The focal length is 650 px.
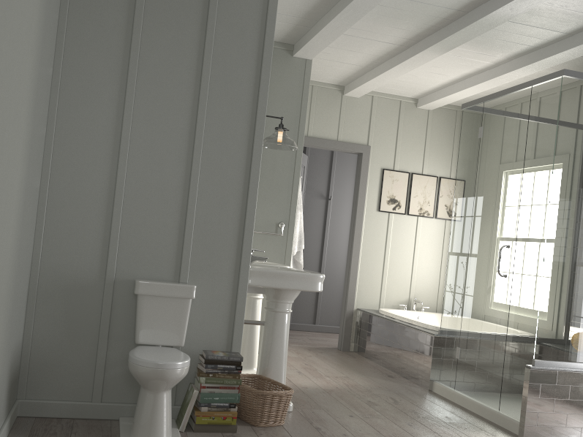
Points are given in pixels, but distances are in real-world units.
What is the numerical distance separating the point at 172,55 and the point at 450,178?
4321 mm

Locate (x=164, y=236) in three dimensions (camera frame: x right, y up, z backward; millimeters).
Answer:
(-710, -100, -3589)

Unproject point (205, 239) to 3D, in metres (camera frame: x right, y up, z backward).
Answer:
(-0.49, -0.12, -3.65)

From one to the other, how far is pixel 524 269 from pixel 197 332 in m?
2.21

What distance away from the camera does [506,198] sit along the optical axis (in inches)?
182

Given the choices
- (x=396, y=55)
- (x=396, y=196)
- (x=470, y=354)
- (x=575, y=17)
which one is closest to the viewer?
(x=575, y=17)

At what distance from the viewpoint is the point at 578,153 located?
166 inches

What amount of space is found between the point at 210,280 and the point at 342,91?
375 cm

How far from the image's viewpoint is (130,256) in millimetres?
3539

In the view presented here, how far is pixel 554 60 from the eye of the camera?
504cm

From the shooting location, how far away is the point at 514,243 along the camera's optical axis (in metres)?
4.47

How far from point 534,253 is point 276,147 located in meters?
1.82

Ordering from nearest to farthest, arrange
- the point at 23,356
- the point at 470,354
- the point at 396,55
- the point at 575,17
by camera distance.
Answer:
the point at 23,356
the point at 575,17
the point at 470,354
the point at 396,55

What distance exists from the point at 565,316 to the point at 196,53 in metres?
2.83

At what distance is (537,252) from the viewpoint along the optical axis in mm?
4221

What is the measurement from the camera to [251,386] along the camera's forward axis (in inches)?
160

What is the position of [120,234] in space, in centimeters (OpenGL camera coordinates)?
(-94, -9, -352)

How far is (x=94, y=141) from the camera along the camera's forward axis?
3.49 m

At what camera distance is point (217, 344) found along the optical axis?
3.66m

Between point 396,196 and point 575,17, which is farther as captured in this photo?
point 396,196

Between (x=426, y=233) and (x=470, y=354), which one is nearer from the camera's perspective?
(x=470, y=354)

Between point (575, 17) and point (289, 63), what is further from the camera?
point (289, 63)

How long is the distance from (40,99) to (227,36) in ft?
3.77
